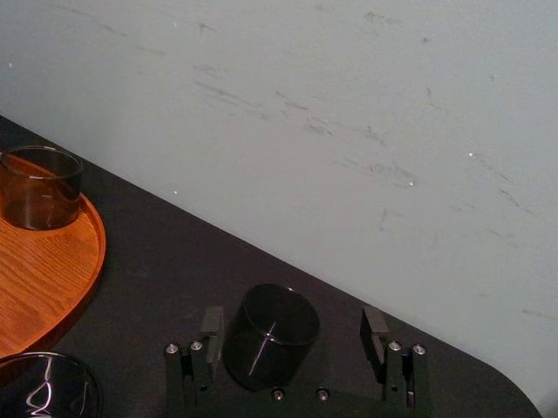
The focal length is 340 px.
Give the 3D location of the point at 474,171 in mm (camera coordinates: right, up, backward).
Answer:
(205, 45, -361)

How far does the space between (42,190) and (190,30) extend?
0.238m

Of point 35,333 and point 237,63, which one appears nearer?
point 35,333

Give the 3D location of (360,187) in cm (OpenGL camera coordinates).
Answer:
(9.2, 3.1, -40.0)

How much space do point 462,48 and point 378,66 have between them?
7.8 cm

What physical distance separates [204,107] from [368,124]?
7.81 inches

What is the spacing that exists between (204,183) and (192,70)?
0.460ft

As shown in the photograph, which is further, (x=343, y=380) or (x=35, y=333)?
(x=343, y=380)

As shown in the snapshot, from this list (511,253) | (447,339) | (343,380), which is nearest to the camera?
(343,380)

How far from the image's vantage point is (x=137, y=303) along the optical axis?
30.2cm

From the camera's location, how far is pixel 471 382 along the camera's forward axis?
0.377m

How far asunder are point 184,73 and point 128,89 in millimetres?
86

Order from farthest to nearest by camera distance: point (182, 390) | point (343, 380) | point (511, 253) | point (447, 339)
point (447, 339) → point (511, 253) → point (343, 380) → point (182, 390)

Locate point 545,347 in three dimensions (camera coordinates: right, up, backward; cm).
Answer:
(31.1, -15.7, -40.1)

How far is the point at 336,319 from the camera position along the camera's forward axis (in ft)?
1.260

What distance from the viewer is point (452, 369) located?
1.260 feet

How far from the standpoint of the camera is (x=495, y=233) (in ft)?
1.231

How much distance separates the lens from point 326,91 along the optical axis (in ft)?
1.232

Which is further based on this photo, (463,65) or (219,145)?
(219,145)

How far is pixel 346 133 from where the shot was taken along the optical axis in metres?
0.384

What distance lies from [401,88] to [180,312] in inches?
12.24

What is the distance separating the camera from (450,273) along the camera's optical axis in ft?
1.326

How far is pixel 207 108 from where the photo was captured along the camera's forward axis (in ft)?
1.382
